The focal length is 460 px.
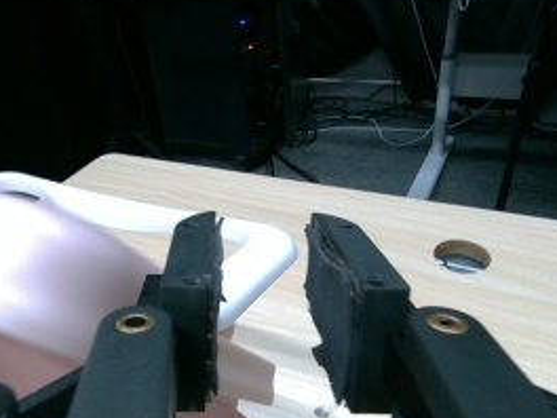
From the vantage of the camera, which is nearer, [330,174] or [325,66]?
[330,174]

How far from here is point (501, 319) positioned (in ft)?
1.31

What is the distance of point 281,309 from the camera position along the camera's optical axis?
0.42 meters

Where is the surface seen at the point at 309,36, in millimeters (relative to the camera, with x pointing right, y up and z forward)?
(138, 812, 2217)

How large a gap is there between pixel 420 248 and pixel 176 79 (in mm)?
1378

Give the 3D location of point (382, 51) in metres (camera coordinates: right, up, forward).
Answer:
(0.467, 0.716, 2.177)

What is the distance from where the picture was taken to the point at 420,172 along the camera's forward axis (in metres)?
1.72

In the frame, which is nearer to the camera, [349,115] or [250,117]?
[250,117]

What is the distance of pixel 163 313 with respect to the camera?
6.8cm

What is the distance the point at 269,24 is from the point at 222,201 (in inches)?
49.90

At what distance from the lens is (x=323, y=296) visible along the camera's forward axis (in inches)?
3.70

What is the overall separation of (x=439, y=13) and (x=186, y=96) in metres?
0.94

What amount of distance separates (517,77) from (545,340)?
139.3 centimetres

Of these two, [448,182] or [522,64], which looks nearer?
[522,64]

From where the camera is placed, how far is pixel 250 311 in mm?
422

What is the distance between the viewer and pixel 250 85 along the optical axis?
66.32 inches

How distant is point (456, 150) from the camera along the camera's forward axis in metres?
1.86
